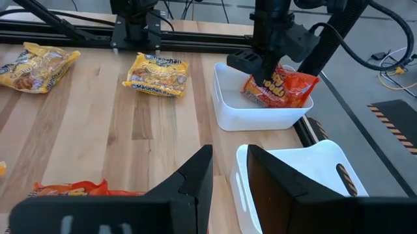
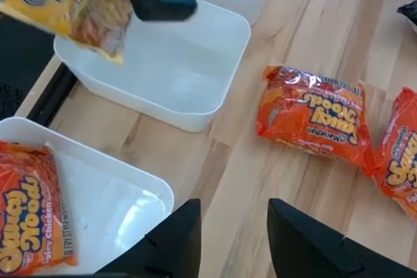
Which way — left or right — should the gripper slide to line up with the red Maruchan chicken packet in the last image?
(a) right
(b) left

(b)

